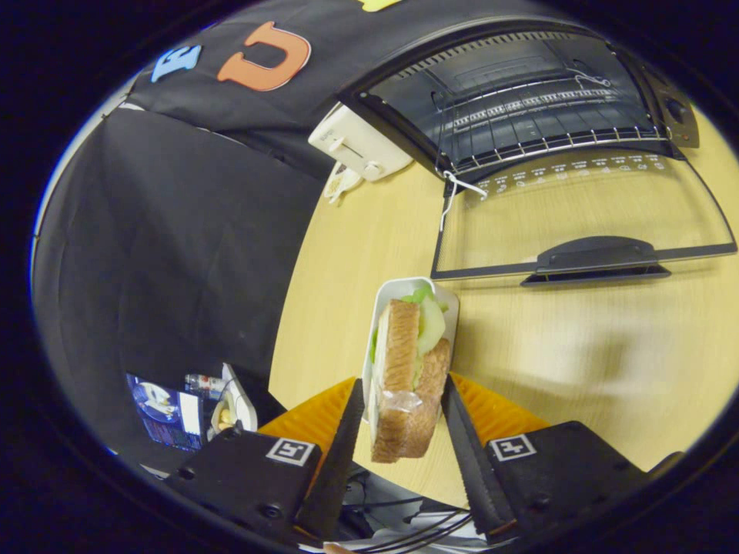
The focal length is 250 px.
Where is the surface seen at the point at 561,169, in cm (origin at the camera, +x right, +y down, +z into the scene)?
(18.7, -12.9, 17.6)

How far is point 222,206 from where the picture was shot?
29.45 inches

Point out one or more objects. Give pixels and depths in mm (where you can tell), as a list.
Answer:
- wooden table (595,362): 111 mm
- white tray (383,296)

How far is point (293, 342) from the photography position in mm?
430

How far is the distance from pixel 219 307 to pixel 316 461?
88.6 centimetres

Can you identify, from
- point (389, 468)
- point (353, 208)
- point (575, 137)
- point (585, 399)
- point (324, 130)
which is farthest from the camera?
point (353, 208)

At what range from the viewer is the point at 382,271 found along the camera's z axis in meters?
0.315

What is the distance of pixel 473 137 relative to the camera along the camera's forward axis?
227mm

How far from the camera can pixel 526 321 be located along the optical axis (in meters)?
0.165

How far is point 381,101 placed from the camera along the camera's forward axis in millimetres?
173

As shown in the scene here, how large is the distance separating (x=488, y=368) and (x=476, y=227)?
0.156 m

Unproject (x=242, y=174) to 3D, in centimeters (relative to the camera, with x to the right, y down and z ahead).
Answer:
(-47.1, -42.6, 76.2)

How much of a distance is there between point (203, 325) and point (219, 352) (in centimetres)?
12.9

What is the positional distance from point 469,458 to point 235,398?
2.603 feet

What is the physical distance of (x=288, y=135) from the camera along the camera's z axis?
2.297 feet

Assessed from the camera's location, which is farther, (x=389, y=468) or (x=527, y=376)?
(x=389, y=468)

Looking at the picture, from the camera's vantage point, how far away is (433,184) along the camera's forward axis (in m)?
0.310

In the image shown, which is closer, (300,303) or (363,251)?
(363,251)
